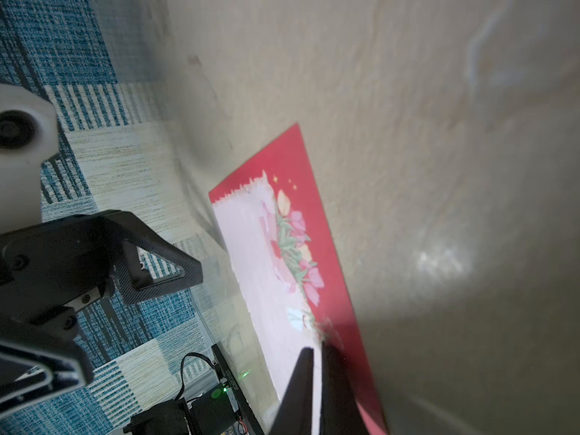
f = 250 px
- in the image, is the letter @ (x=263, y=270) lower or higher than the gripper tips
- higher
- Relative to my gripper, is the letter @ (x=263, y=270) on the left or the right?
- left
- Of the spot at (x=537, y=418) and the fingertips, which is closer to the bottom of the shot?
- the spot at (x=537, y=418)
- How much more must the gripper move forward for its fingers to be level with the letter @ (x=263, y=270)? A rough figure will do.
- 5 cm
